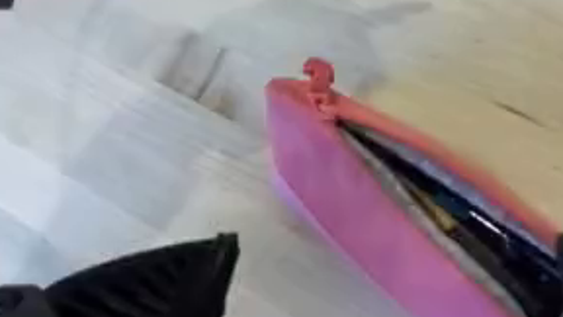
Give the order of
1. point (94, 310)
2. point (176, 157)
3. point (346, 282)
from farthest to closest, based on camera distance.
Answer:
1. point (176, 157)
2. point (346, 282)
3. point (94, 310)

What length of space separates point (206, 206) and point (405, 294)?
0.17 m

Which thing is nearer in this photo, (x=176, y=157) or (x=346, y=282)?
(x=346, y=282)

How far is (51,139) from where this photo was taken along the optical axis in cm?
56.6

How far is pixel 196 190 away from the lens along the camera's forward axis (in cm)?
50.7

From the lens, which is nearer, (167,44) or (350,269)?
(350,269)

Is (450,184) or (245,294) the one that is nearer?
(450,184)

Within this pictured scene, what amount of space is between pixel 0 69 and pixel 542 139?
425mm

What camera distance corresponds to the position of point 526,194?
0.42m

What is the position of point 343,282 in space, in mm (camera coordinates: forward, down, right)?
(444, 78, 39)

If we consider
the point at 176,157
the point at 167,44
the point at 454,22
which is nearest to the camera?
the point at 454,22

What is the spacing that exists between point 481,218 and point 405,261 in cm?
5.4

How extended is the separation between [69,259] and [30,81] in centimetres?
15.4

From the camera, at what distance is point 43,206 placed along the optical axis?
54.8 cm

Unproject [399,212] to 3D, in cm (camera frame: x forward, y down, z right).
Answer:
(36.5, 2.8, 6.1)

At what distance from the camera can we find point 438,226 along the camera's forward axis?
359mm

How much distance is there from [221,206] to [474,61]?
0.640 ft

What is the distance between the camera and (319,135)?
1.262ft

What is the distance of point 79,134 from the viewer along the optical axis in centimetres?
55.9

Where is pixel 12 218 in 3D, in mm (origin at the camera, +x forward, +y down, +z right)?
(555, 44, -193)

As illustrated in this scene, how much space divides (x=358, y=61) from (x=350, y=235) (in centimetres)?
14.1

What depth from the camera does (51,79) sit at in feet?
1.93

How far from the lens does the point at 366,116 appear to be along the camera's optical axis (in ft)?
1.22
